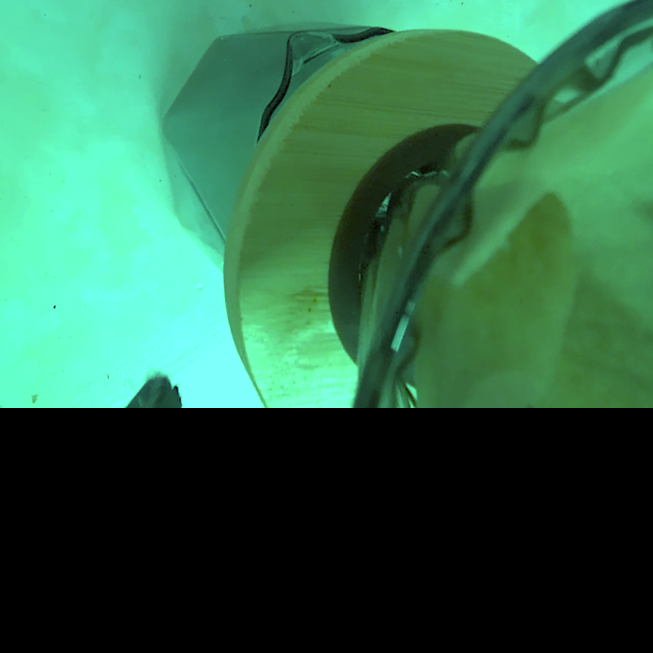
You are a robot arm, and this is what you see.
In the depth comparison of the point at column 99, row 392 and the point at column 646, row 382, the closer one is the point at column 646, row 382.
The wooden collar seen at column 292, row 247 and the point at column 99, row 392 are 14.0cm apart.
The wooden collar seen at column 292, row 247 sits 11.4cm from the camera.
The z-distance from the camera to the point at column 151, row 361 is 22.2cm.
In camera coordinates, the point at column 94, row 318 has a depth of 20.9cm.
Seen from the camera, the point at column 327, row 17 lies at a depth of 21.8cm.
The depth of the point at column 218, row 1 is 19.9cm.
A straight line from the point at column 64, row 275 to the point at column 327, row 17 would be 13.5cm long.
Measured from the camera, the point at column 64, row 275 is 20.1cm away.
